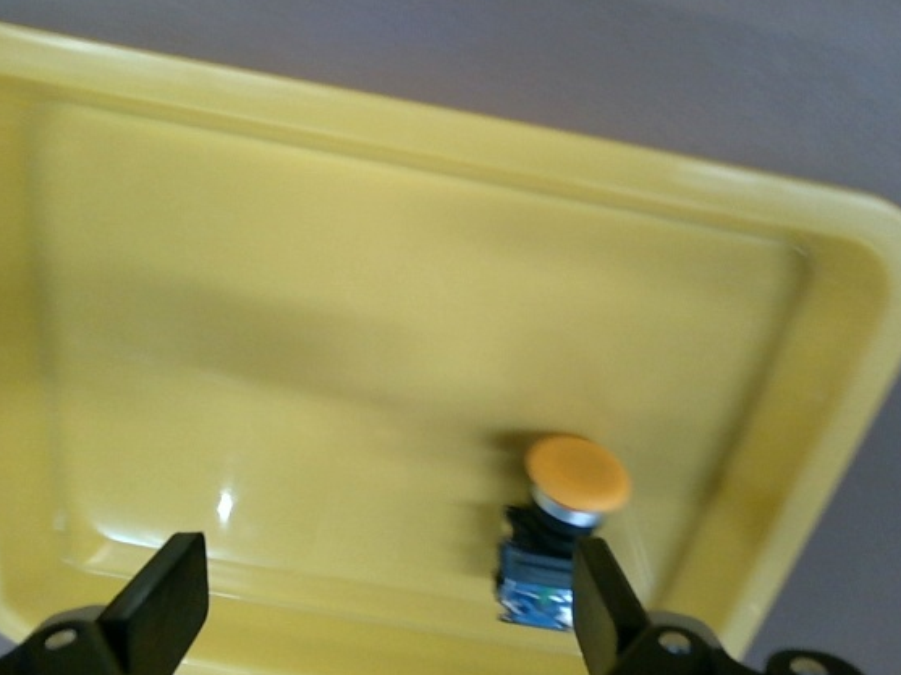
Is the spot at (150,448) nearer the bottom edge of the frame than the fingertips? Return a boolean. False.
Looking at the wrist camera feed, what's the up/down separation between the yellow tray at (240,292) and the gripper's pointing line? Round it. Up by 6 centimetres.
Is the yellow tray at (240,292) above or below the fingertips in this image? Above.
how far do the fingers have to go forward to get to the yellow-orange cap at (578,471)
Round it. Approx. 7 centimetres.
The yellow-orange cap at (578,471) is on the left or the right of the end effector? Right.
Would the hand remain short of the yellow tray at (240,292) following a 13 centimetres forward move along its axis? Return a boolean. False
